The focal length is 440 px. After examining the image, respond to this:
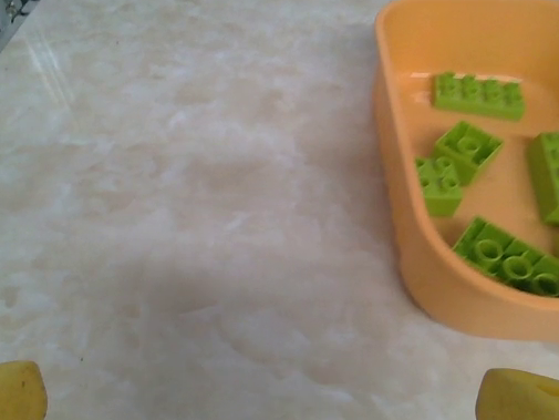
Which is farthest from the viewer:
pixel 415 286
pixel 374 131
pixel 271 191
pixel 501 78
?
pixel 501 78

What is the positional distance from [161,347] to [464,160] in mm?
210

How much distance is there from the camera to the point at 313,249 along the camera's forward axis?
0.855ft

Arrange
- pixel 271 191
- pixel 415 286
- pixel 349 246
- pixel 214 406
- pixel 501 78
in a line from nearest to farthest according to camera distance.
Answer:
pixel 214 406 → pixel 415 286 → pixel 349 246 → pixel 271 191 → pixel 501 78

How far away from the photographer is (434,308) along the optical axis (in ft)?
0.730

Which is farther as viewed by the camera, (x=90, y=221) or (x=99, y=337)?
(x=90, y=221)

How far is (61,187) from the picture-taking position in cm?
28.2

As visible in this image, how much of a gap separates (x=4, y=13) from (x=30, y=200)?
1.013ft

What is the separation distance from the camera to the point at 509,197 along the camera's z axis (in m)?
0.289

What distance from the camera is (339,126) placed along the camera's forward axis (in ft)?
1.074

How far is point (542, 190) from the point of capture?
282mm

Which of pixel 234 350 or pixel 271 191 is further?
pixel 271 191

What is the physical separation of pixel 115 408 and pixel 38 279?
0.297 ft

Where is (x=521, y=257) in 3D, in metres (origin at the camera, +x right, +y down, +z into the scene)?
(0.127, 0.025, 0.233)

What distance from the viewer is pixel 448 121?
13.05 inches

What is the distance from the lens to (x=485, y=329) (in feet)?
0.699

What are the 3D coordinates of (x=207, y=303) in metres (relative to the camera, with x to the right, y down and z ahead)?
(-0.040, 0.051, 0.237)

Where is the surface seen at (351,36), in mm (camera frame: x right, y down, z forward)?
(65, -157, 403)

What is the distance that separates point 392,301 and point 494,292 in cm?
7.3

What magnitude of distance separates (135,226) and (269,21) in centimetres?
25.0

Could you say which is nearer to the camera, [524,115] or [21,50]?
[524,115]

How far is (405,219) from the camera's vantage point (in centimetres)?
22.1

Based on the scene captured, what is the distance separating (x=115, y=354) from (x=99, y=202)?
0.342 feet
